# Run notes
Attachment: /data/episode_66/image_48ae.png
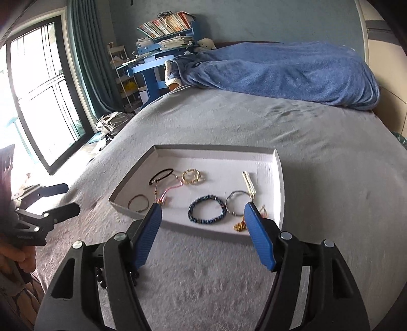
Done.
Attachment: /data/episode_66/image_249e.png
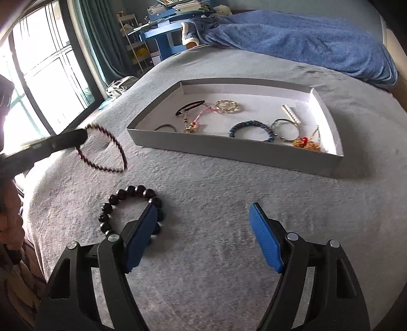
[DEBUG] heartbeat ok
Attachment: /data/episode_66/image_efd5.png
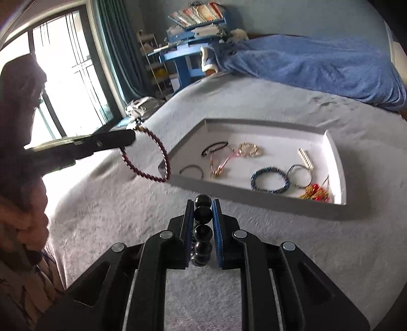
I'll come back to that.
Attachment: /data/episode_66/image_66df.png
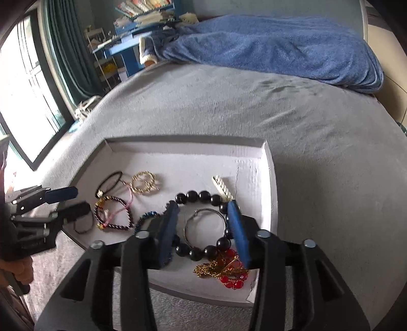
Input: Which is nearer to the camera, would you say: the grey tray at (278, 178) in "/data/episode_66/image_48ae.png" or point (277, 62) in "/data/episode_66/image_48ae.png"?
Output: The grey tray at (278, 178) in "/data/episode_66/image_48ae.png" is in front.
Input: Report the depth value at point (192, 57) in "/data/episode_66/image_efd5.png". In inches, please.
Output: Close to 65.8 inches.
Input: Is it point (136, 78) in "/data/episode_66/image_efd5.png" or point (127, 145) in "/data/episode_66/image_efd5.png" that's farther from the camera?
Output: Point (136, 78) in "/data/episode_66/image_efd5.png" sits farther back.
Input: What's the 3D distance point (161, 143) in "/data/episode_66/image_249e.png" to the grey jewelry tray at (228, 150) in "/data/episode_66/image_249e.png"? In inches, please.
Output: Best guess: 3.7 inches.
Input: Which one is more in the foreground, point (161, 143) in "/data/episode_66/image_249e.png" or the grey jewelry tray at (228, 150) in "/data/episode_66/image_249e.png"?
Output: The grey jewelry tray at (228, 150) in "/data/episode_66/image_249e.png".
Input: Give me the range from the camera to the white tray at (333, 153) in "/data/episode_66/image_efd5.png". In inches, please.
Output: Roughly 8.1 inches.
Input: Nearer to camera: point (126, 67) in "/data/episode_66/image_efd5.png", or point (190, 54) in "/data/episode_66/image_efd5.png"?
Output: Going with point (190, 54) in "/data/episode_66/image_efd5.png".
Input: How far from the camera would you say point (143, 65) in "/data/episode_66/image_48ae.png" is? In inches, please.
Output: That's 50.4 inches.
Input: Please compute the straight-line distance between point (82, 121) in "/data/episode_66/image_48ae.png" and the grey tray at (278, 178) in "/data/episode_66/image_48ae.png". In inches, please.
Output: Somewhere around 87.6 inches.
